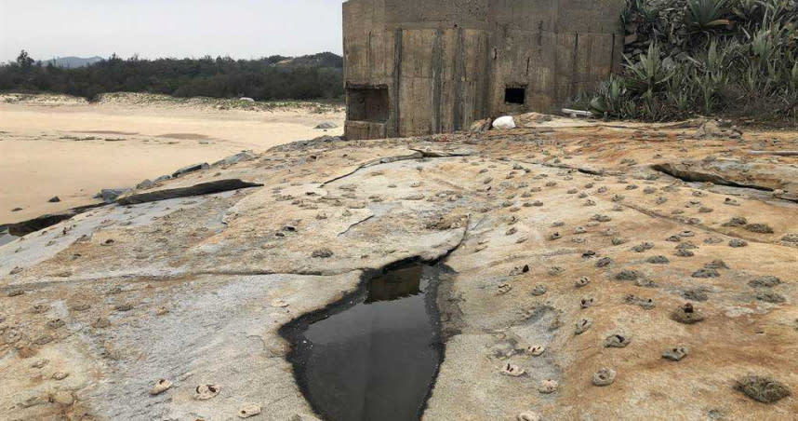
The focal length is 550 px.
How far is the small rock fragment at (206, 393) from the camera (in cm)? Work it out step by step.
Edge pixels: (195, 391), (220, 391)
Actual size ≈ 11.0 cm
Apparent size = 220 − 195 = 25 px
Distance = focal length × actual size ÷ apparent size = 550 × 11.0 ÷ 25 = 242.0 cm
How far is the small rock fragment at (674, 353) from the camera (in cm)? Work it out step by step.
Edge pixels: (661, 354), (688, 354)
Actual size ≈ 10.8 cm
Apparent size = 688 − 661 = 27 px
Distance = focal length × actual size ÷ apparent size = 550 × 10.8 ÷ 27 = 220.0 cm
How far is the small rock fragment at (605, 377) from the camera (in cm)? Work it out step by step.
Edge pixels: (592, 377), (615, 377)
Actual size ≈ 9.4 cm
Apparent size = 615 − 592 = 23 px
Distance = focal length × actual size ÷ apparent size = 550 × 9.4 ÷ 23 = 224.8 cm
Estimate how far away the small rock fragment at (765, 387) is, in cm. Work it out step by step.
Edge pixels: (739, 378), (784, 399)
Actual size ≈ 16.7 cm
Apparent size = √((784 − 739)² + (399 − 378)²) = 50 px
Distance = focal length × actual size ÷ apparent size = 550 × 16.7 ÷ 50 = 183.7 cm
